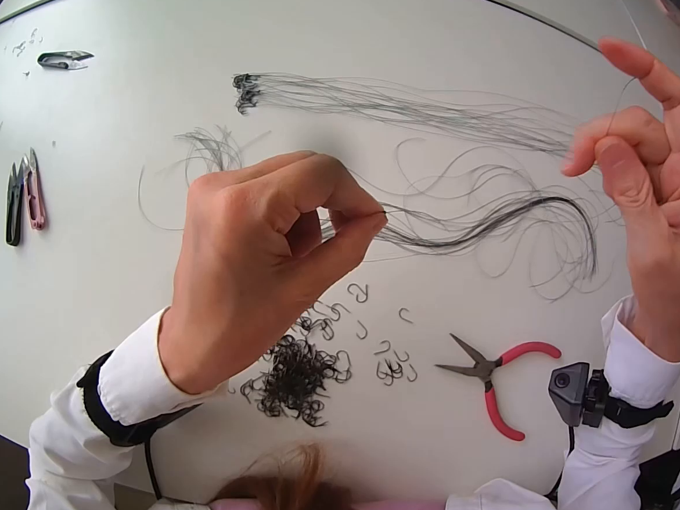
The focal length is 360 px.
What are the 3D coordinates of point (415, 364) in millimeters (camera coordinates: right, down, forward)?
(62, 89, 279)

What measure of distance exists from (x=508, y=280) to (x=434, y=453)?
0.549 ft

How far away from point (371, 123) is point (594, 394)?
0.953 ft

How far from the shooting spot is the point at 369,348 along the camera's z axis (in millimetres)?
278

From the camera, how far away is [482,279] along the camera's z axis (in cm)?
29.5

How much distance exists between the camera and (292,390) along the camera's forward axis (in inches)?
10.40

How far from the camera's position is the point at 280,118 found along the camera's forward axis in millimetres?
299

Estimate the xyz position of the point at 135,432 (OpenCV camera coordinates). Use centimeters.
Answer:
(-12.3, 10.3, 16.8)

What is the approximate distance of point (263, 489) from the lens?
0.210 m

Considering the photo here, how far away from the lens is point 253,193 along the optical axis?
0.118 metres

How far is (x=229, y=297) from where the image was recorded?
0.419ft

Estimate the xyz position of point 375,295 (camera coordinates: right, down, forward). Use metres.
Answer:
(0.028, 0.032, 0.283)

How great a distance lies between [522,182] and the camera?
315 millimetres

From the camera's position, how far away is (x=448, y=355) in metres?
0.281
